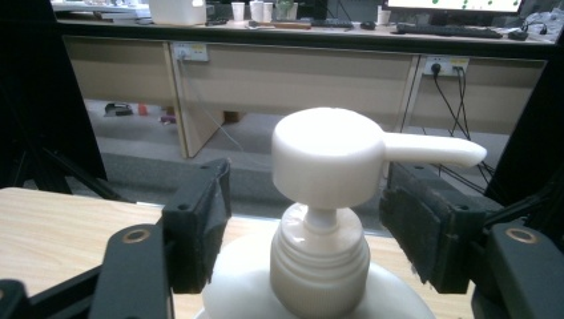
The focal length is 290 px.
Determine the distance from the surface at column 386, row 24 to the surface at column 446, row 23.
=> ~0.29m
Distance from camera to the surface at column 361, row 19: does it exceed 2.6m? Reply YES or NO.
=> NO
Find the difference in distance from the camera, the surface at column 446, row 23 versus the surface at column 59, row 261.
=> ~1.13m
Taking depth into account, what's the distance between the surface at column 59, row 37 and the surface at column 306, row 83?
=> ~0.99m
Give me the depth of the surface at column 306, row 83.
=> ~1.42m
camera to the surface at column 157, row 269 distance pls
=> ~0.05m
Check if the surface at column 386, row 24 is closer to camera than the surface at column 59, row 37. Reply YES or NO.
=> NO
